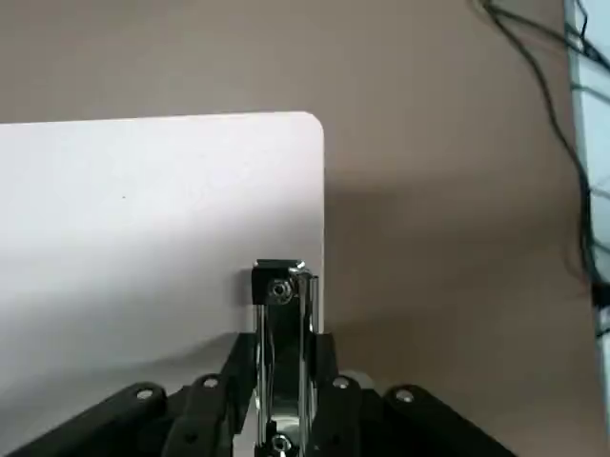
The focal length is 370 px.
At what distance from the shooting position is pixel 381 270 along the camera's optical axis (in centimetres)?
48.7

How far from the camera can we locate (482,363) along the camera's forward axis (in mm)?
504

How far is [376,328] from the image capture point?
1.646 feet

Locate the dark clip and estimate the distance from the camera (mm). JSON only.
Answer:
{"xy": [282, 285], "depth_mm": 151}

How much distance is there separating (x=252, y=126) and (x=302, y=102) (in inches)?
12.31

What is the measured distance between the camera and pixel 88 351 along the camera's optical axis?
0.168 m

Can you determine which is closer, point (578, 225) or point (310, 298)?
point (310, 298)

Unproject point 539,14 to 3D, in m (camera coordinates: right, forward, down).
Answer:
(0.269, 0.423, -0.253)

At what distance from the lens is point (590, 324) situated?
0.487 metres

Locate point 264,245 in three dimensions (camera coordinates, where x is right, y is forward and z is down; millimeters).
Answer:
(-19, 166, 5)

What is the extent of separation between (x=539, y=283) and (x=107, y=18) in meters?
0.637

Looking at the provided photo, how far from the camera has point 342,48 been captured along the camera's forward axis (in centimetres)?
43.9

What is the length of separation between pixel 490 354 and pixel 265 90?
0.457 meters

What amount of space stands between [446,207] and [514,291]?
147 mm

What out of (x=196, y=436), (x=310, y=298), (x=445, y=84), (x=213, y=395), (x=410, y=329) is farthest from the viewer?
(x=410, y=329)

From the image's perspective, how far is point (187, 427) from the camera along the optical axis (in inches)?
3.23

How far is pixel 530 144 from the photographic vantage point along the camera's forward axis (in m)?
0.449

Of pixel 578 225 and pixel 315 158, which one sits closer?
pixel 315 158
